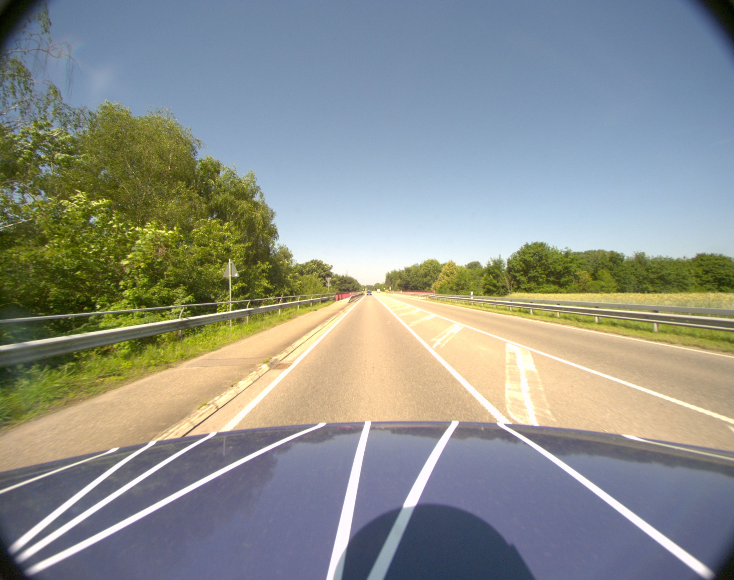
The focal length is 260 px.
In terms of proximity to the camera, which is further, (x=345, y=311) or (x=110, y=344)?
(x=345, y=311)

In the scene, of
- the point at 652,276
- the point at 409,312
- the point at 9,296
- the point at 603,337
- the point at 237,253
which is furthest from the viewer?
the point at 652,276

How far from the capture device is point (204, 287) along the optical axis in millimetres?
11636

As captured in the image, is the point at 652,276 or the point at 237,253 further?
the point at 652,276

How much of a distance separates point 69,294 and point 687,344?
54.2ft

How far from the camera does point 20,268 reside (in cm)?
608

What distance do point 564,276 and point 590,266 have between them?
14.5 metres

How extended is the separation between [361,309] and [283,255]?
9.52m

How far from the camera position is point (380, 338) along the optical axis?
29.0 feet

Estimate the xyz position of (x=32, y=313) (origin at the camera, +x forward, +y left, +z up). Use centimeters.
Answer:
(695, 906, -57)

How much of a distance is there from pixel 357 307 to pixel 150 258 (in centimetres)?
1753

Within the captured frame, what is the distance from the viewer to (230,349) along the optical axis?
7.43m

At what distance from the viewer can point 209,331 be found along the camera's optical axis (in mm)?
9762

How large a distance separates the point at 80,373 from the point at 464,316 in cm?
1468

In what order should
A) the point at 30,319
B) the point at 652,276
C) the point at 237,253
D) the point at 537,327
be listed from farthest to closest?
the point at 652,276, the point at 237,253, the point at 537,327, the point at 30,319

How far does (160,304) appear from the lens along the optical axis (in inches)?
336

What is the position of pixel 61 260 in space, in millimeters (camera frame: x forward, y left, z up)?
(6717, 7987, 839)

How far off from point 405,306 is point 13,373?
23.1 meters

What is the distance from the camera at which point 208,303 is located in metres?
11.0

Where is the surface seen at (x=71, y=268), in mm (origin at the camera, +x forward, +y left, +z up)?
(6509, 7499, 621)

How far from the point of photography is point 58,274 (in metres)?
7.14

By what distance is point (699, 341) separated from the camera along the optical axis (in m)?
6.66

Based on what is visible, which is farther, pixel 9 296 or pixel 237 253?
pixel 237 253
